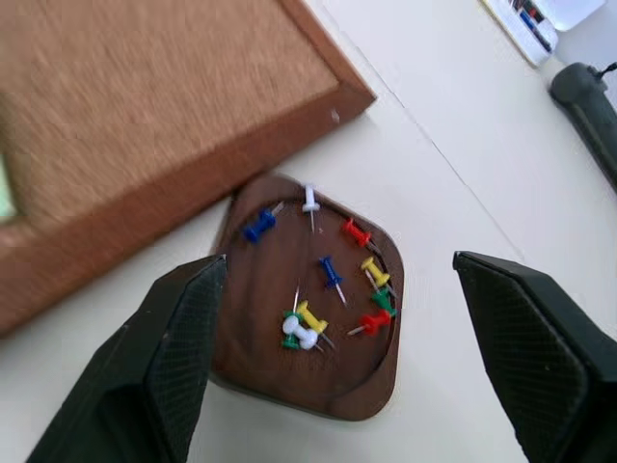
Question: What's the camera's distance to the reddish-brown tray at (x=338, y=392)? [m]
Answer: 0.154 meters.

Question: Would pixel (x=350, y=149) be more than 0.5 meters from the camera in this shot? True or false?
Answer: False.

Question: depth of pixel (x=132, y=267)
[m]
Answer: 0.131 meters.

